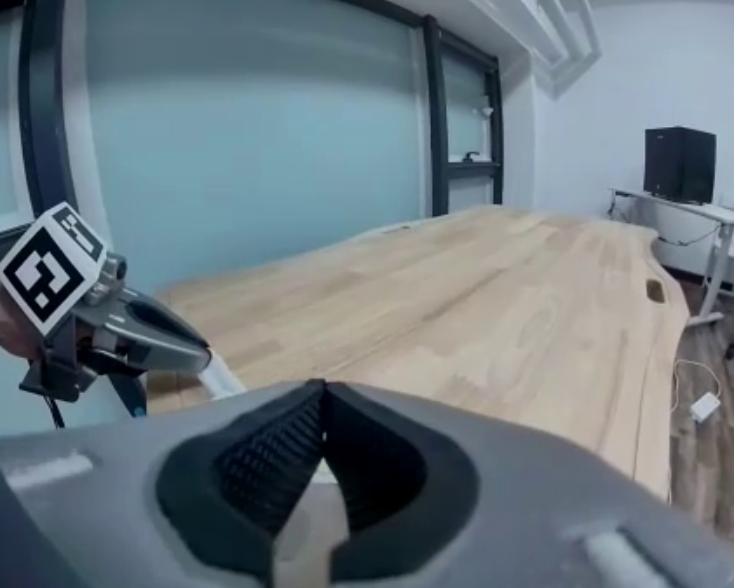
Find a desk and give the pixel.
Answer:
(689,210)

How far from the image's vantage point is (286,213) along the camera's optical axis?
0.989 metres

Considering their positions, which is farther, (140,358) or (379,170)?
(379,170)

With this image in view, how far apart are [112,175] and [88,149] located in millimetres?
116

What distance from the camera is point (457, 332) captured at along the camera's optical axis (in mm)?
341

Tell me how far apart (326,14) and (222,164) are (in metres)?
0.838

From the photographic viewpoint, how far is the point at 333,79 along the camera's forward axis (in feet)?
2.960

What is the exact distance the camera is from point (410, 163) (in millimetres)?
1376

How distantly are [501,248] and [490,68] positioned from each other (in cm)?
201.6

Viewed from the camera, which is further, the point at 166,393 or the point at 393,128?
the point at 393,128

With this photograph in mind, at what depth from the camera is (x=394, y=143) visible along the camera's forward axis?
4.120 feet

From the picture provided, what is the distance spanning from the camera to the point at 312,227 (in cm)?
109.6

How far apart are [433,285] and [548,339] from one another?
0.206 meters

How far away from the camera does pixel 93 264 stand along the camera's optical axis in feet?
0.435

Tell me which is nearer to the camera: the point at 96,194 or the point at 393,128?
the point at 96,194

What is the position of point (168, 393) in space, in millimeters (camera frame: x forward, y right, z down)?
(236, -210, 117)

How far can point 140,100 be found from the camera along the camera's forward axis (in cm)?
49.2

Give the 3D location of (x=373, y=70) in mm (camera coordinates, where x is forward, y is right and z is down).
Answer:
(1015, 73, -1066)
